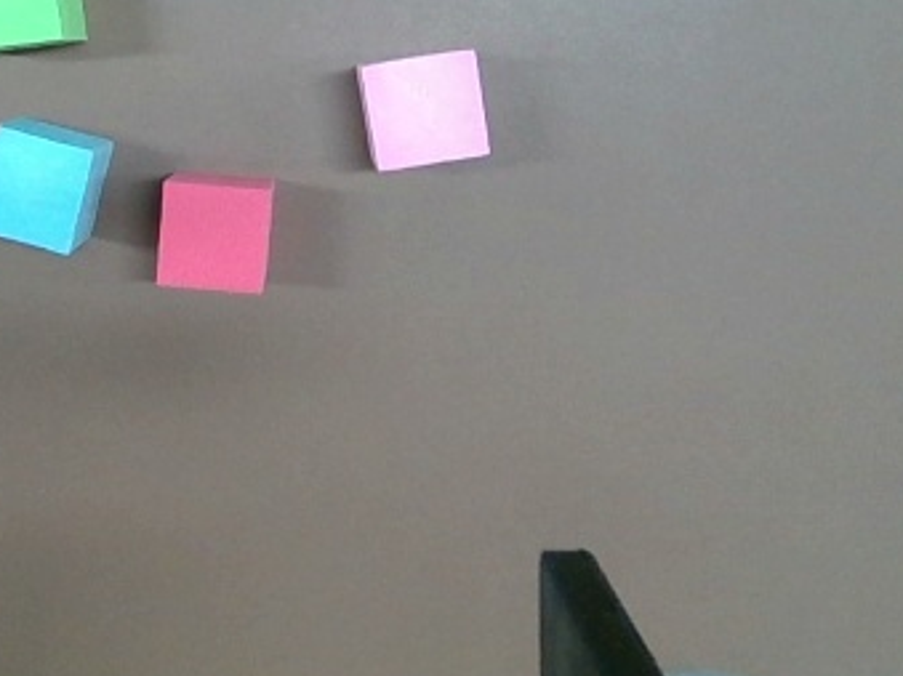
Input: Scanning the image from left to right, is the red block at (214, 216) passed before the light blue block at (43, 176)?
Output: no
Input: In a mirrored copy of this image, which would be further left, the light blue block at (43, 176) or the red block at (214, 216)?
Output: the red block
